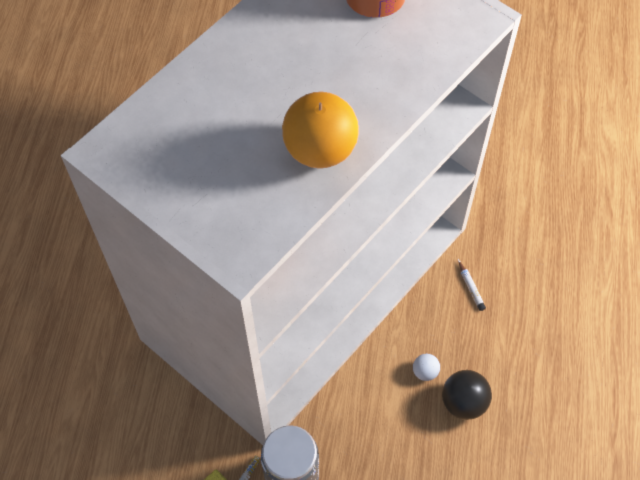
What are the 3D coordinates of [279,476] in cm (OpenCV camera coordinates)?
(-5.2, 30.4, 127.3)

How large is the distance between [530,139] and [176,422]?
748 millimetres

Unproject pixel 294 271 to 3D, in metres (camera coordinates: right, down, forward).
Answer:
(-0.030, 0.037, 1.172)

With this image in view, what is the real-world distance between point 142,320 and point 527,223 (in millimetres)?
635

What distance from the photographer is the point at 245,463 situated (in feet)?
4.645

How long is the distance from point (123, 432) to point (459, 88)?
0.683 metres

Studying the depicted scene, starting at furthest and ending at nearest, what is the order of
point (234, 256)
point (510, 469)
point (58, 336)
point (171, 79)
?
point (58, 336)
point (510, 469)
point (171, 79)
point (234, 256)

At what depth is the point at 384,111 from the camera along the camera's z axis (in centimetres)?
107.6

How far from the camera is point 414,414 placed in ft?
4.753

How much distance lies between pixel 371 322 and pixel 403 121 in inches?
19.78

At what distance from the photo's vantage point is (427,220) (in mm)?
1395

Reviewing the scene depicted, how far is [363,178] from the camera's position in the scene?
104.4cm

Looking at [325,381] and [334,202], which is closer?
[334,202]

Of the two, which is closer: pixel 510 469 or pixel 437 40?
pixel 437 40

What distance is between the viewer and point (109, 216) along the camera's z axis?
3.585ft

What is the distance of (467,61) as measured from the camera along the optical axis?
3.633 ft

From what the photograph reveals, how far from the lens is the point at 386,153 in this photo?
1.055 m

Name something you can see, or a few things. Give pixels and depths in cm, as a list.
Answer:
- marker [472, 287]: 153.2 cm
